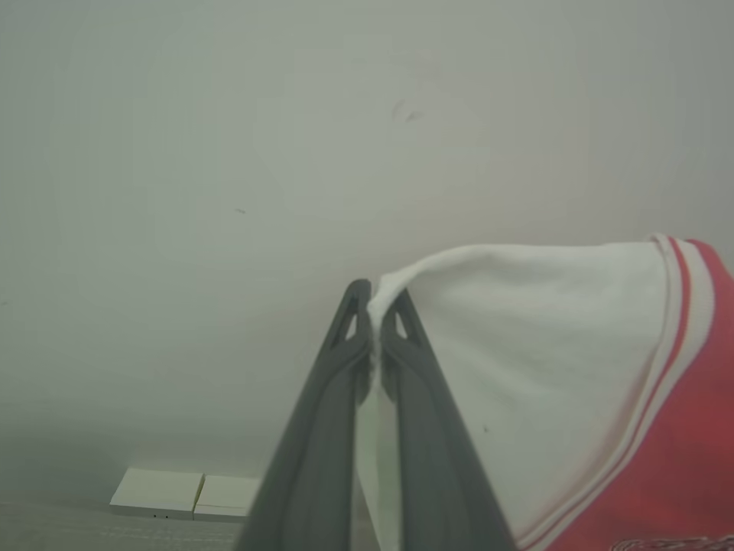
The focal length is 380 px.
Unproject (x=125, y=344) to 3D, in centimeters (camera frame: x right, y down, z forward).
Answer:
(-22.1, 6.3, 35.2)

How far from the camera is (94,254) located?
319 mm

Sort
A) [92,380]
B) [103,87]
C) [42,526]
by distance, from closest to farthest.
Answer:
1. [42,526]
2. [103,87]
3. [92,380]

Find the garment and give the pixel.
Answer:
(706, 428)

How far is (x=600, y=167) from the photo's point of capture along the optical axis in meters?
0.274

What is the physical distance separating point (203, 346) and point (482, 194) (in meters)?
0.284

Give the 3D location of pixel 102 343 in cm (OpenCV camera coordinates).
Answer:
(-24.0, 6.2, 34.9)

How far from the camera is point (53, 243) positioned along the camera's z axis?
1.021ft

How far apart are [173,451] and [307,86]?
15.05 inches

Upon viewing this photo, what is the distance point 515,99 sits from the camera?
0.255m

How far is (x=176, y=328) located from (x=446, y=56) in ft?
1.050

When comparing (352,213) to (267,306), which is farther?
(267,306)

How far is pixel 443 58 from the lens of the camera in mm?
245

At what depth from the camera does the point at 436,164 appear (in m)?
0.279

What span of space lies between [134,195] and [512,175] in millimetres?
297

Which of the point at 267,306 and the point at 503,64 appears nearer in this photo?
the point at 503,64

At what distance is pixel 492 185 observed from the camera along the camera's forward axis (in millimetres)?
284

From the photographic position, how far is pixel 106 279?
328mm
